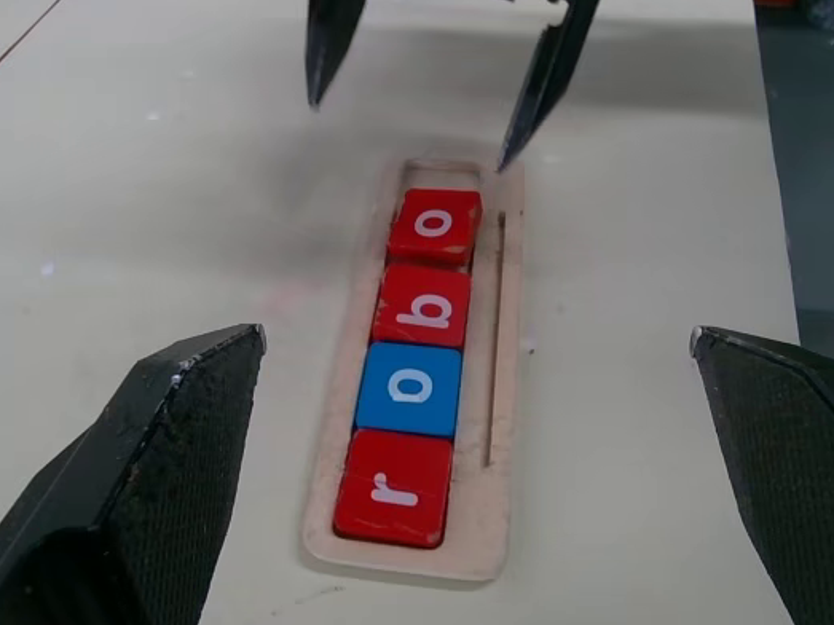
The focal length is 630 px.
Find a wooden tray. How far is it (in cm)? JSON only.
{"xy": [474, 549], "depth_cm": 17.5}
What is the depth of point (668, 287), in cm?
22.8
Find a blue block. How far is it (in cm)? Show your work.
Location: (410, 381)
Endpoints: (362, 383), (457, 394)
Span in the image = √((457 − 362)² + (394 − 383)²) = 96 px
Real span ≈ 3.0 cm
Distance from the camera = focal length × real span ÷ span in the image = 630 × 3.0 ÷ 96 = 19.7 cm
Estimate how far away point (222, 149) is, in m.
0.265
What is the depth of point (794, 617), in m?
0.074
